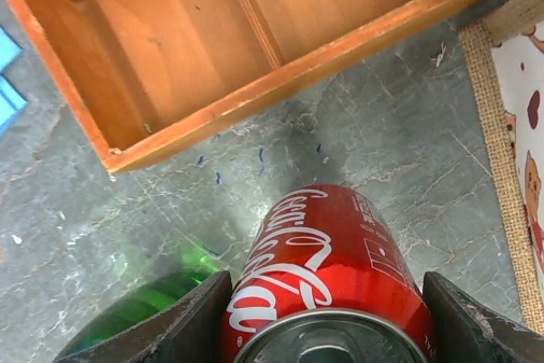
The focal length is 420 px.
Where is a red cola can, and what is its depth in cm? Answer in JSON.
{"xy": [327, 347], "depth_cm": 10.2}
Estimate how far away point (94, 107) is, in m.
0.184
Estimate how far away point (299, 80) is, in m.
0.183
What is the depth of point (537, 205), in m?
0.185
